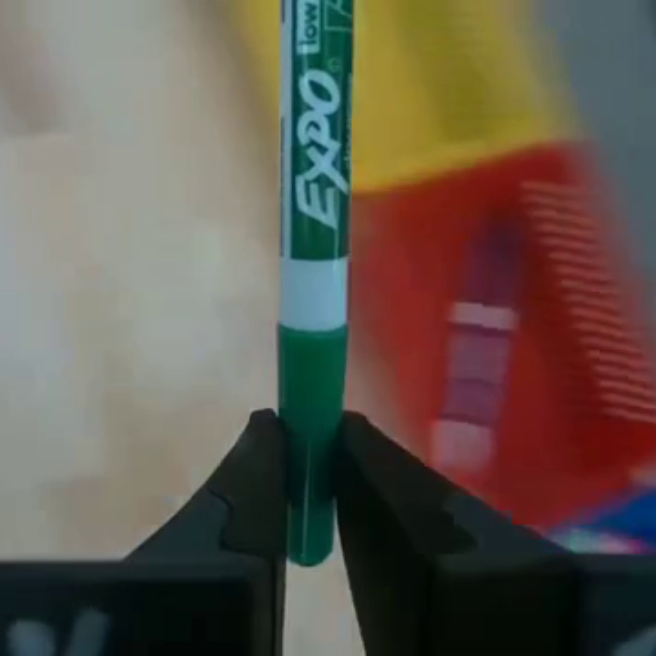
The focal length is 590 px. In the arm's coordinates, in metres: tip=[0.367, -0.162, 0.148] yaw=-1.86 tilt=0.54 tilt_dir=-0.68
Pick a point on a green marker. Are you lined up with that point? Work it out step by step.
Green marker: at (319, 281)
Where the gripper would land: (194, 419)
Error right in the image: about -0.006 m (measured parallel to the ground, though from here the point appears right of the landing spot)
Error up in the image: about 0.023 m
Image right, in the arm's axes = (cos(yaw), sin(yaw)) = (cos(-1.86), sin(-1.86)) = (-0.285, -0.958)
Image up, in the arm's axes = (-sin(yaw), cos(yaw)) = (0.958, -0.285)
Move = error right * image right + error up * image up = -0.006 * (-0.285, -0.958) + 0.023 * (0.958, -0.285) = (0.024, -0.001) m
Goal = tip + move = (0.367, -0.162) + (0.024, -0.001) = (0.391, -0.163) m
Length of the move = sqrt(0.024^2 + (-0.001)^2) = 0.024 m
Lined up (within 0.02 m)? 0.024 >= 0.02, so no
